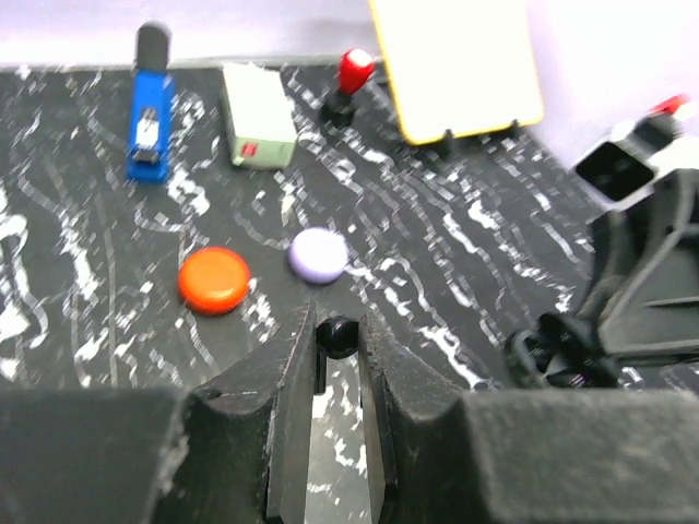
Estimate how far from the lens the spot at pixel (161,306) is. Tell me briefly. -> Looks like 299 mm.
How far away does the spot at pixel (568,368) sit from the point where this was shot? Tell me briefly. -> About 211 mm.
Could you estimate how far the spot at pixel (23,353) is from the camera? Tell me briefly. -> About 253 mm from the camera.
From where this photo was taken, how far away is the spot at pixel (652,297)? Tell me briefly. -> Roughly 213 mm from the viewpoint.
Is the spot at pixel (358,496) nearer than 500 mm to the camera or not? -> Yes.
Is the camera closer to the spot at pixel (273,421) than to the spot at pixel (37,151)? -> Yes.
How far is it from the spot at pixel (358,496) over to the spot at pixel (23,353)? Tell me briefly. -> Best guess: 223 mm.
